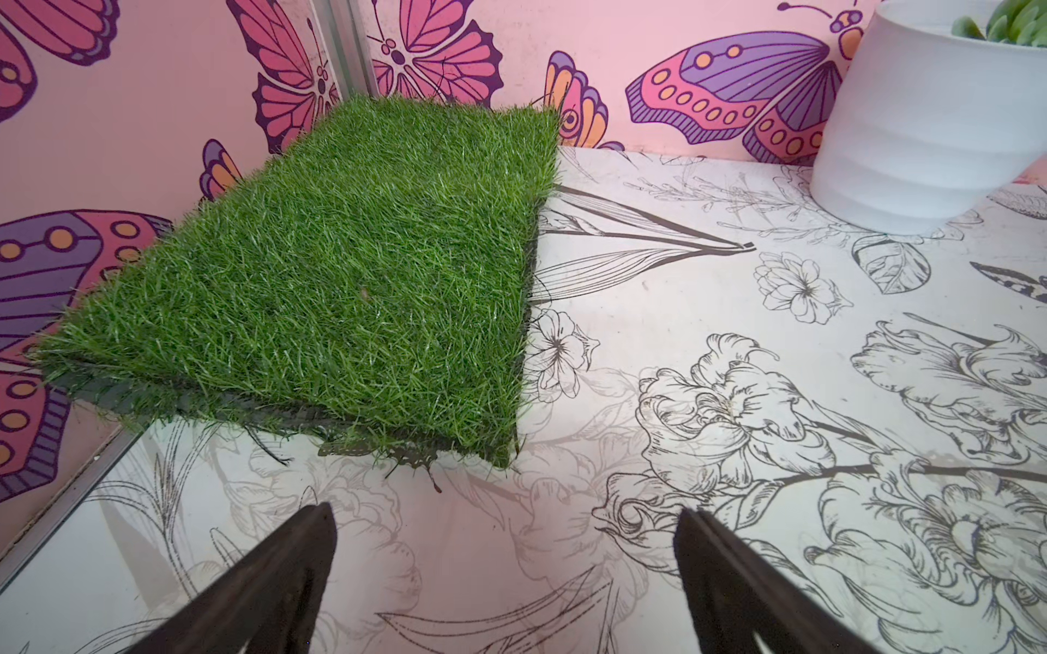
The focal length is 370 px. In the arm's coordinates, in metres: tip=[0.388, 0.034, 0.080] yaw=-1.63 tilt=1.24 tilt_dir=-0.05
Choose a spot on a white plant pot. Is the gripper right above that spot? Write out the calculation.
White plant pot: at (936, 130)
Where the gripper would land: (510, 588)
Error right in the image ≈ 0.259 m
Error up in the image ≈ 0.199 m
Image right, in the arm's axes = (cos(yaw), sin(yaw)) = (cos(-1.63), sin(-1.63)) = (-0.059, -0.998)
Image up, in the arm's axes = (-sin(yaw), cos(yaw)) = (0.998, -0.059)
Move = error right × image right + error up × image up = 0.259 × (-0.059, -0.998) + 0.199 × (0.998, -0.059) = (0.183, -0.270) m
Goal = tip + move = (0.388, 0.034) + (0.183, -0.270) = (0.571, -0.236) m
Length of the move = √(0.183² + (-0.270)²) = 0.326 m
Lined up (within 0.02 m)? 0.326 ≥ 0.02, so no
